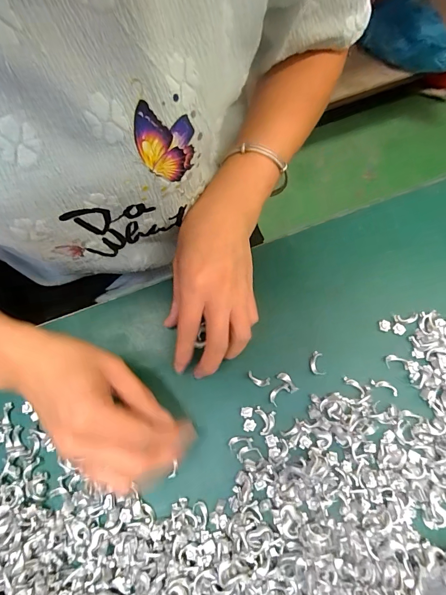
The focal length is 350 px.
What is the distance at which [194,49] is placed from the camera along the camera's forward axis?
0.611 feet

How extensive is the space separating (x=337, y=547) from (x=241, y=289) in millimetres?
200

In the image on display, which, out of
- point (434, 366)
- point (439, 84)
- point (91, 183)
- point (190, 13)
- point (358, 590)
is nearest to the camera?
point (190, 13)

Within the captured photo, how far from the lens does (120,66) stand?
0.178 metres

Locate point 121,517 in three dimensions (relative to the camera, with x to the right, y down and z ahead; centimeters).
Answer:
(-7.7, 16.7, 26.4)

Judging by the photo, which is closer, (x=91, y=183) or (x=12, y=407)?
(x=91, y=183)

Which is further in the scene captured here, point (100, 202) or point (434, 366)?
point (434, 366)

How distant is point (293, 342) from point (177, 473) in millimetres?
142

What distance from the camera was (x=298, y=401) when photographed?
285 millimetres

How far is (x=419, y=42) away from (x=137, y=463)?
3.769 ft

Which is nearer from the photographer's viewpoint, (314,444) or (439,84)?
(314,444)

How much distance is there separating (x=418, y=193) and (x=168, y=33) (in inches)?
10.21

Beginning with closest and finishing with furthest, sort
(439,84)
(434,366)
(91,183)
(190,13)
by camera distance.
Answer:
(190,13) → (91,183) → (434,366) → (439,84)

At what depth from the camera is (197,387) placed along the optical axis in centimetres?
29.6

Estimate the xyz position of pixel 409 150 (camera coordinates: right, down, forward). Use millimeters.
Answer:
(637, -501, 1189)

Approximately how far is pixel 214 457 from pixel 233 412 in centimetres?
3.8

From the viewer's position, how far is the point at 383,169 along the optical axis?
119.1cm

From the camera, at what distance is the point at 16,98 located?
17.3 centimetres

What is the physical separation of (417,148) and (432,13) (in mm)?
407

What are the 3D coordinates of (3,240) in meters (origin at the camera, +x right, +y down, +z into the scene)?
(-0.144, -0.037, 0.228)

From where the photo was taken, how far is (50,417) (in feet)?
0.700

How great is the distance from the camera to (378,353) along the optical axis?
29.4cm

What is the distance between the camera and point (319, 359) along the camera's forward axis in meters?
0.292
